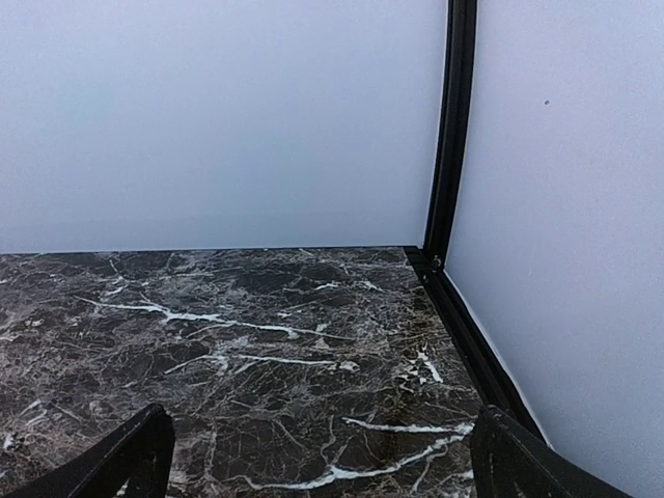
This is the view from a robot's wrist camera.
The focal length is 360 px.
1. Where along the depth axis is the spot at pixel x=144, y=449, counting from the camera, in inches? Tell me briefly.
About 3.0 inches.
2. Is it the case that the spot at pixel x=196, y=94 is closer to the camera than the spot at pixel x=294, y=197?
yes
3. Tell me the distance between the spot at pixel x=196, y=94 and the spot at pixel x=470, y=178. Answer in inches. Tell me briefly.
Roughly 14.6 inches in a straight line.
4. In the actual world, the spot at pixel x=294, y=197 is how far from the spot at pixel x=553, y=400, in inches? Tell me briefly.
Just about 15.5 inches.
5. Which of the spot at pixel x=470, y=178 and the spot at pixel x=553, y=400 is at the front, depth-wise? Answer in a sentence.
The spot at pixel x=553, y=400 is closer.
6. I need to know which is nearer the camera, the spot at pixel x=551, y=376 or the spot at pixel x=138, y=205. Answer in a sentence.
The nearer one is the spot at pixel x=551, y=376.
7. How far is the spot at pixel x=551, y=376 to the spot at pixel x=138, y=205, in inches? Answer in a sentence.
My estimate is 21.3 inches.
